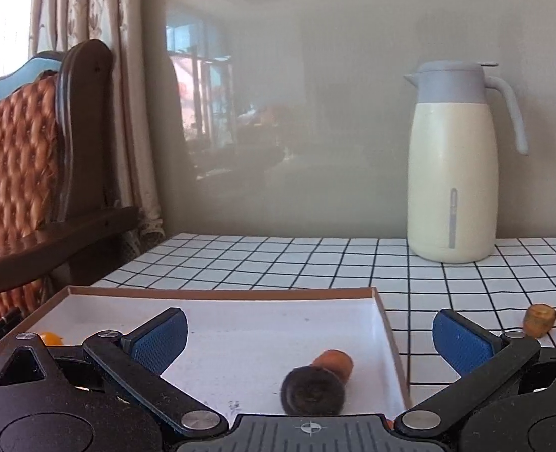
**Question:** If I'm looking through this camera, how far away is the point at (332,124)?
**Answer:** The camera is 24.2 in from the point at (332,124).

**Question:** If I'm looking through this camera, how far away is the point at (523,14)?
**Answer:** The camera is 17.9 in from the point at (523,14).

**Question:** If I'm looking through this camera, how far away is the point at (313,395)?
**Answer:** The camera is 9.0 in from the point at (313,395).

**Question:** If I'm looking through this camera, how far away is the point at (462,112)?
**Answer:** The camera is 16.6 in from the point at (462,112).

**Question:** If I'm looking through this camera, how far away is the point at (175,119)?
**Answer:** The camera is 27.9 in from the point at (175,119).

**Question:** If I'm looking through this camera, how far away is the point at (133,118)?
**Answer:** The camera is 26.9 in from the point at (133,118).

